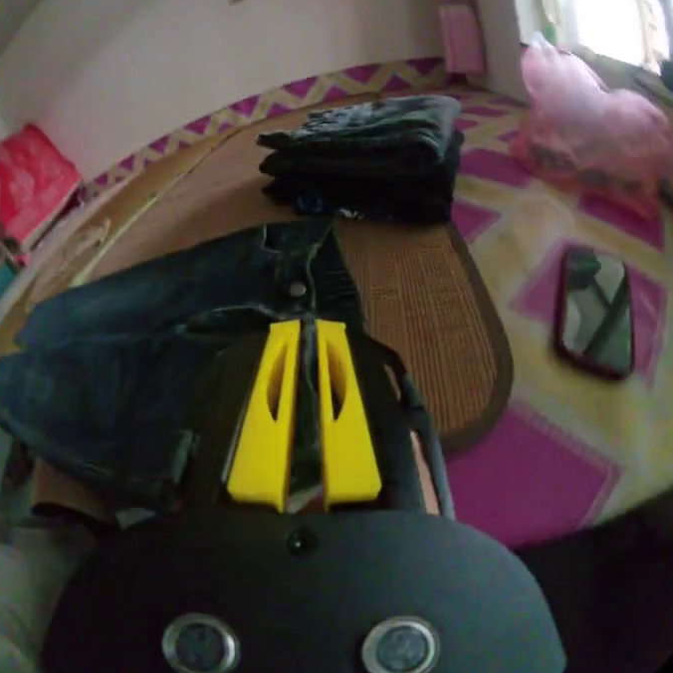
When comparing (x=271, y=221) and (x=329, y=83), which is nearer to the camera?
(x=271, y=221)

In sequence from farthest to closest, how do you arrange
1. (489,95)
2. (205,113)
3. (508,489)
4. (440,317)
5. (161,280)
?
(205,113) > (489,95) > (161,280) > (440,317) > (508,489)

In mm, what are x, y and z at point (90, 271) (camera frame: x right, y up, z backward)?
(-727, 187, -623)

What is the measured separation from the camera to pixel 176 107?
1319mm

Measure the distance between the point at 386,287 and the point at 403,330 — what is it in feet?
0.225

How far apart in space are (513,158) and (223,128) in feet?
5.945

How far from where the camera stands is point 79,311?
478mm

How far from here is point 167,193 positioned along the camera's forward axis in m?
0.859

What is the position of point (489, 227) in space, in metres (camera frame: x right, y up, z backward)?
(0.232, 0.158, -0.373)

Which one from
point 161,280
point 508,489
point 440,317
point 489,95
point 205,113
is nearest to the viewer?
point 508,489

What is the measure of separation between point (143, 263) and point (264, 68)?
159.7 centimetres

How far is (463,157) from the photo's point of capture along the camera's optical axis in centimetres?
53.2

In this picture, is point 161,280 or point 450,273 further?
point 161,280

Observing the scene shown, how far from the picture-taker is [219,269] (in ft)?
1.380

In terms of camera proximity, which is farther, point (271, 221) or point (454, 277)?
point (271, 221)

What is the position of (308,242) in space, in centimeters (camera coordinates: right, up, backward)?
(-4.0, 13.7, -39.7)

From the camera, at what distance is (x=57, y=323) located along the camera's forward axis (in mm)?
479

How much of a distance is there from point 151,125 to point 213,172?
4.526 ft

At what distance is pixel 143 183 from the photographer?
1.158 meters

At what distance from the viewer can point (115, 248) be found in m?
0.674

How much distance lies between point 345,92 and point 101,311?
174.9 centimetres

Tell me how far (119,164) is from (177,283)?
2.274 m

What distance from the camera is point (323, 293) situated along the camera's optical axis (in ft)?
1.091
